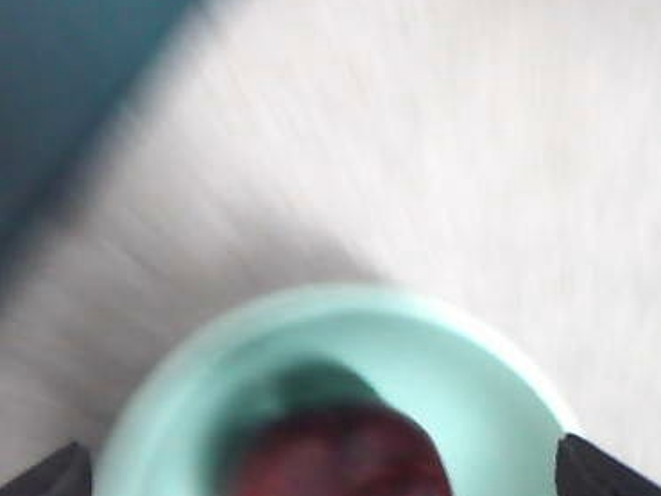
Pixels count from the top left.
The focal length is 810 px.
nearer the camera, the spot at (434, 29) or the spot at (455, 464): the spot at (455, 464)
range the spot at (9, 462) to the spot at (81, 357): 1.4 inches
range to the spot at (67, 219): 9.7 inches
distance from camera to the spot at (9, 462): 9.1 inches
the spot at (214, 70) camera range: 10.3 inches
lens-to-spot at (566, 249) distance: 10.4 inches
